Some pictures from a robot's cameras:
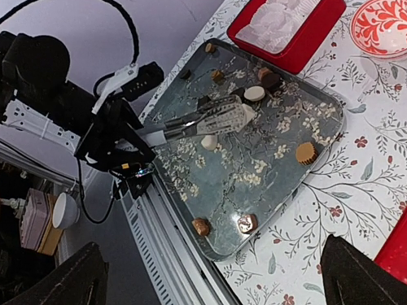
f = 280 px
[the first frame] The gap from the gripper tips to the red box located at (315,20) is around 423 mm.
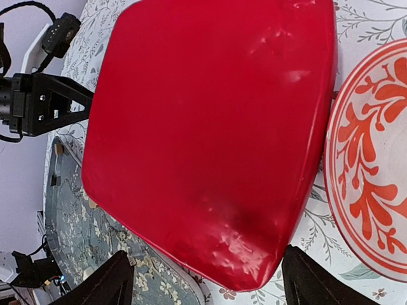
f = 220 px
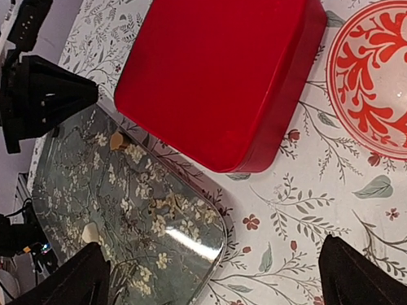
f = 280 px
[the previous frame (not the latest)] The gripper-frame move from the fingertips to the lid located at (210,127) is 2 mm to the right, 50 mm up and 48 mm forward.
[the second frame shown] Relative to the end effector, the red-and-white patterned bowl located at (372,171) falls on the right.
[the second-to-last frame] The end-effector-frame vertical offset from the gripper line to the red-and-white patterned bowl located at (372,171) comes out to 32 mm up.
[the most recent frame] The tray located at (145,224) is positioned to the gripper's left.
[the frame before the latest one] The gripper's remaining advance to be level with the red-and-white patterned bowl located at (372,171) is 26 mm.
